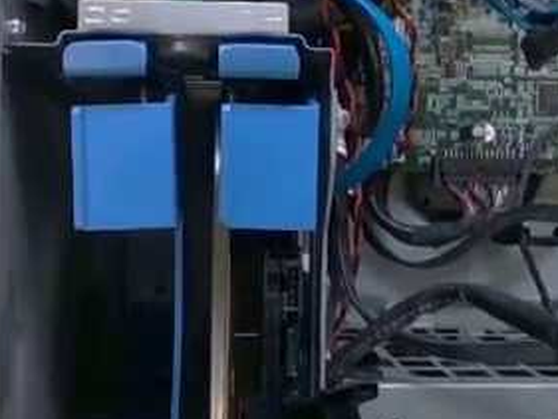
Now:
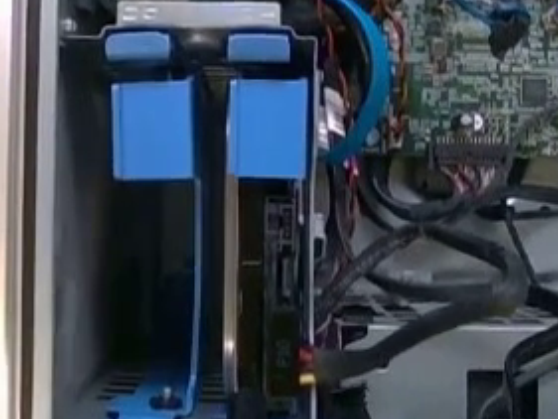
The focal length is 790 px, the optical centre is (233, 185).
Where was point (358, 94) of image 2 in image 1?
[365, 107]
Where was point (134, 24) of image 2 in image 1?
[99, 29]
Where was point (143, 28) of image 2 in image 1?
[112, 35]
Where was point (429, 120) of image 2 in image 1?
[435, 130]
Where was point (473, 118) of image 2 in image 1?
[484, 128]
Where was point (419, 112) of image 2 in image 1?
[425, 121]
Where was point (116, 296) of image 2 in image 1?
[76, 341]
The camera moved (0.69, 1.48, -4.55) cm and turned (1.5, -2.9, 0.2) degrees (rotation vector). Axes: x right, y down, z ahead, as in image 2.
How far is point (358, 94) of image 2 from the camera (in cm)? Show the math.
Same point in image 1: (365, 107)
Lens distortion: small
Without the rotation = (365, 107) rotated by (-1.5, 2.9, -0.2) degrees = (406, 127)
Parallax in x = 406 - 358 = 48 px
Pixels from centre = 406 - 233 = 173 px
Depth = (focal length * move right - pixels from centre * move ahead) / parallax = (790 * 0.69 - 173 * (-4.55)) / 48 = (545.1 - (-787.15)) / 48 = 1332.25 / 48 = 27.8 cm
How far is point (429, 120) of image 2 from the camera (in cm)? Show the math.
Same point in image 1: (435, 130)
Lens distortion: small
Without the rotation = (435, 130) rotated by (-1.5, 2.9, -0.2) degrees = (478, 149)
Parallax in x = 478 - 429 = 49 px
Pixels from centre = 478 - 233 = 245 px
Depth = (focal length * move right - pixels from centre * move ahead) / parallax = (790 * 0.69 - 245 * (-4.55)) / 49 = (545.1 - (-1114.75)) / 49 = 1659.85 / 49 = 33.9 cm
